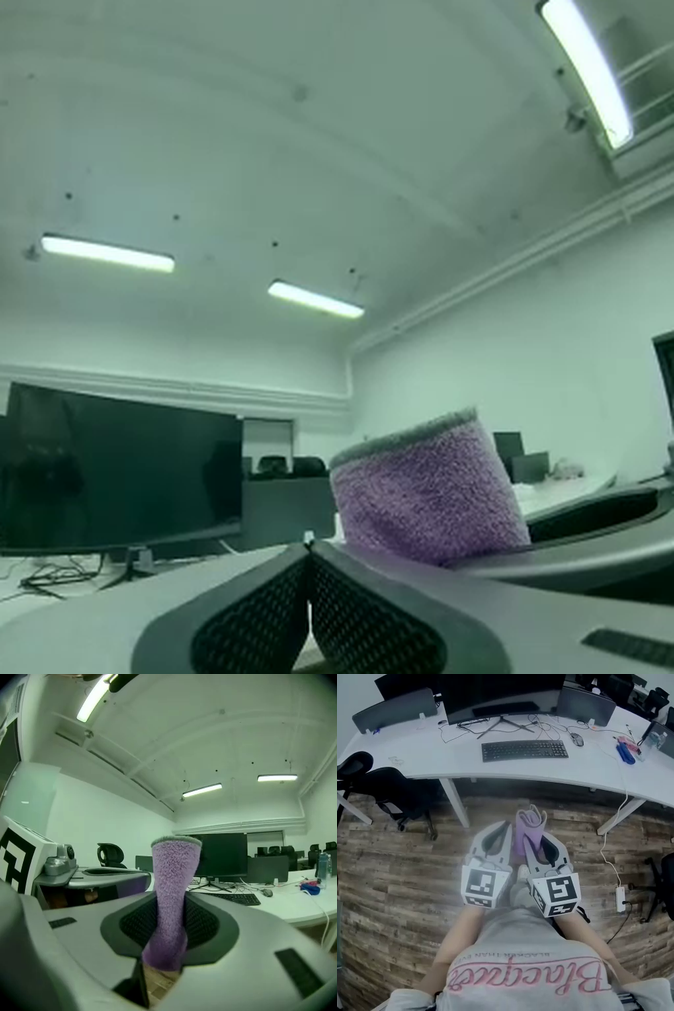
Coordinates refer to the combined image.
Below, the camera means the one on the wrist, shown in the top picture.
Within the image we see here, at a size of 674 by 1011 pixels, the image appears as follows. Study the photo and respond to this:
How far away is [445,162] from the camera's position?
266.8 centimetres

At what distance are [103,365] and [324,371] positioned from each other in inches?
121.97

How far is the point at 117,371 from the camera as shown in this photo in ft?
10.132

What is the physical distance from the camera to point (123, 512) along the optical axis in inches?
20.98

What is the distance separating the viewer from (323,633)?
7.7 cm

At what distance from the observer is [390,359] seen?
438.2cm

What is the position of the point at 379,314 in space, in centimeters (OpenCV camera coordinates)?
(65.1, -34.5, 473.3)

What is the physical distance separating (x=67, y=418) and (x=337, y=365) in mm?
4527

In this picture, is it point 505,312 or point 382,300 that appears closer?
point 505,312

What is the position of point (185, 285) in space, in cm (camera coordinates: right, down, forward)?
(-191.6, -70.5, 370.5)

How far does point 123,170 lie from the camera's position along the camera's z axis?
2262 mm

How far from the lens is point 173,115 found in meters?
1.988

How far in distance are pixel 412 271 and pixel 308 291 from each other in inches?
60.20

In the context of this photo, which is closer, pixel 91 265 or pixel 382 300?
pixel 91 265

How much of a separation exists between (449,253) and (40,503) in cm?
415.0

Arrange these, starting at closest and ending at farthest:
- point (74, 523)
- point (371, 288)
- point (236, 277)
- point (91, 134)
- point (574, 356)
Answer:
1. point (74, 523)
2. point (91, 134)
3. point (574, 356)
4. point (236, 277)
5. point (371, 288)

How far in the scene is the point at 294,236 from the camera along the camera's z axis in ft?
10.985

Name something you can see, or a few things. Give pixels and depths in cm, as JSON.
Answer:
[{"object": "dark monitor", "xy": [121, 474], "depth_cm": 56.4}]
